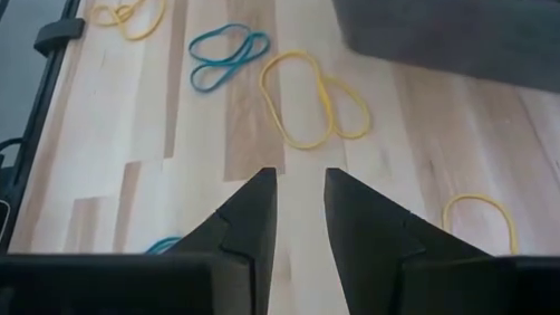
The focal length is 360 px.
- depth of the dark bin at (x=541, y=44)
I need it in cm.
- It's 20.3 centimetres away.
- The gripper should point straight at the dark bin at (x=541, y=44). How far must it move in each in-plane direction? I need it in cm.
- Adjust 14.4 centimetres to the right and 2.4 centimetres up.
